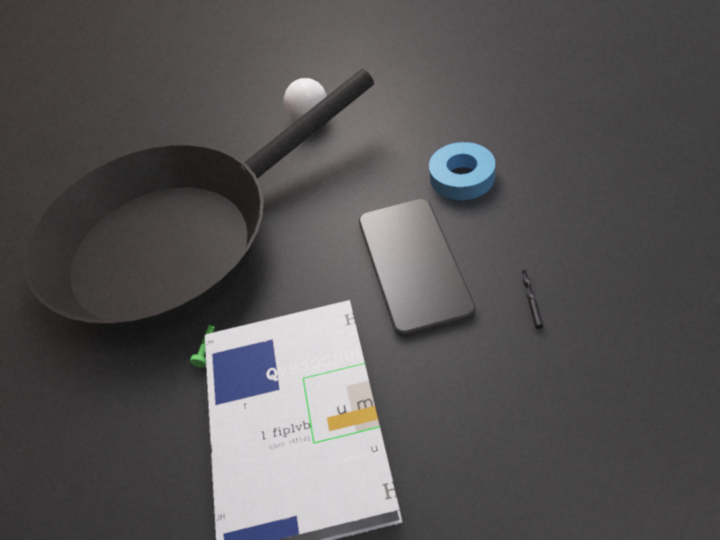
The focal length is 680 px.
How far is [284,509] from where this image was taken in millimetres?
486

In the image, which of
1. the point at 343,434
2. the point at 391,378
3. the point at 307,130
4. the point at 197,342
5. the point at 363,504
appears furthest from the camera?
the point at 307,130

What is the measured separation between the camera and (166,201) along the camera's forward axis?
74.8cm

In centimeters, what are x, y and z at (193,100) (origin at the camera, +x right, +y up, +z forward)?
(-21.4, 21.8, 87.1)

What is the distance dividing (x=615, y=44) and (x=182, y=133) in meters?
0.540

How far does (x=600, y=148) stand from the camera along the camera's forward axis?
0.717 metres

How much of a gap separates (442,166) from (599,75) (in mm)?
248

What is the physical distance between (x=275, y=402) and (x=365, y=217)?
0.744 feet

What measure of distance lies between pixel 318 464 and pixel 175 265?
0.923 ft

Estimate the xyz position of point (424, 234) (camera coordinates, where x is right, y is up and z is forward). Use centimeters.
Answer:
(6.3, 3.5, 66.1)

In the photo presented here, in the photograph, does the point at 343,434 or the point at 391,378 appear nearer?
the point at 343,434

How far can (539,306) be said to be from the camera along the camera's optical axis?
0.600 m

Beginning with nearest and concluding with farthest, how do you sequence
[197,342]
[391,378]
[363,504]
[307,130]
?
[363,504] → [391,378] → [197,342] → [307,130]

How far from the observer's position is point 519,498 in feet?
1.626

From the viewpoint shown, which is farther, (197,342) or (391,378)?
(197,342)

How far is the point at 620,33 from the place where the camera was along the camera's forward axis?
0.842 m

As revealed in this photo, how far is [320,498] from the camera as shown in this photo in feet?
1.600

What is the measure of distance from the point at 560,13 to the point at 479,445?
619 mm

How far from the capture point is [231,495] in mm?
498

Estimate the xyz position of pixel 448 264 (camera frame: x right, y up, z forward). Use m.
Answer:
(0.083, 0.005, 0.633)

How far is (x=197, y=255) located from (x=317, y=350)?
0.195m

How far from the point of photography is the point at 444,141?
756 millimetres
